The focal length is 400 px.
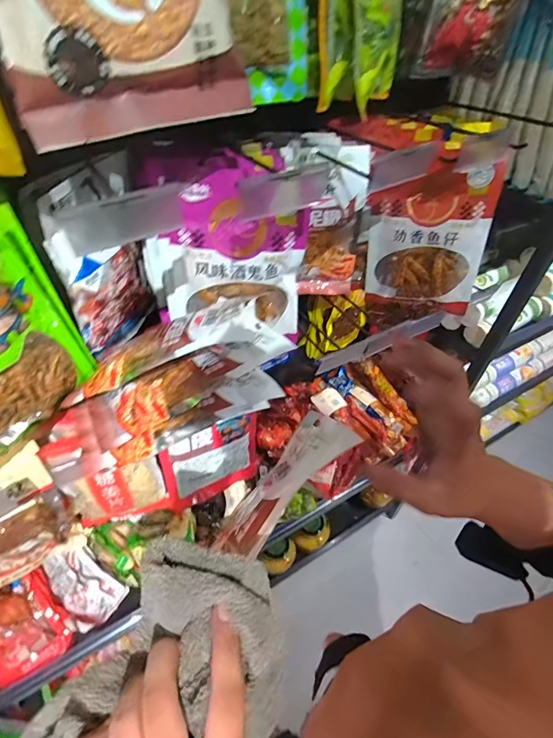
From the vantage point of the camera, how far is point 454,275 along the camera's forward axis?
0.708m

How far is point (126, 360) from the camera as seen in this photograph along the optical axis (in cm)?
48.8

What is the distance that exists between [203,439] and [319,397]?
1.638 feet

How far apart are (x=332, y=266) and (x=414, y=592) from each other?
121.8cm

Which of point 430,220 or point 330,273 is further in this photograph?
point 330,273

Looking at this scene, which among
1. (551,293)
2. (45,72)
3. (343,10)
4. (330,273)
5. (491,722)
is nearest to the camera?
(491,722)

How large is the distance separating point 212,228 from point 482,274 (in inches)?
32.66

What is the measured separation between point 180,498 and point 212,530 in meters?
0.217

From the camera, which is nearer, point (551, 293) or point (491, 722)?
point (491, 722)

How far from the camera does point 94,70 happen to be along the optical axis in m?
0.310

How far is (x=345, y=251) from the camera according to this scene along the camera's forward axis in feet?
2.415

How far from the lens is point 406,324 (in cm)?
73.6

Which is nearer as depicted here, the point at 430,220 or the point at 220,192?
the point at 220,192

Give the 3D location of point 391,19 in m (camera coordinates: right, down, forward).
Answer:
(0.130, -0.393, 0.448)

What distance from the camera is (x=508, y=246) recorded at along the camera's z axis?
121.3 centimetres

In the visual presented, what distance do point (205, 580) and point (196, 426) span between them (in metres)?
0.272

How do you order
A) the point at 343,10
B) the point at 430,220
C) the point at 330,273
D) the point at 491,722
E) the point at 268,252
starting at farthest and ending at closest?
the point at 330,273 > the point at 430,220 > the point at 268,252 > the point at 343,10 > the point at 491,722

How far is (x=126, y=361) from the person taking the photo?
48.7cm

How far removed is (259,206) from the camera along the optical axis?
472mm

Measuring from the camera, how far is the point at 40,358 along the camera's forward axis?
46.9 centimetres

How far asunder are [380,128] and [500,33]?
0.665ft

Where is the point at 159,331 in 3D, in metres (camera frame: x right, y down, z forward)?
(-0.145, -0.047, 0.495)

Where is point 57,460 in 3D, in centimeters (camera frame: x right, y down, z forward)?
(-32.1, 13.5, 58.2)
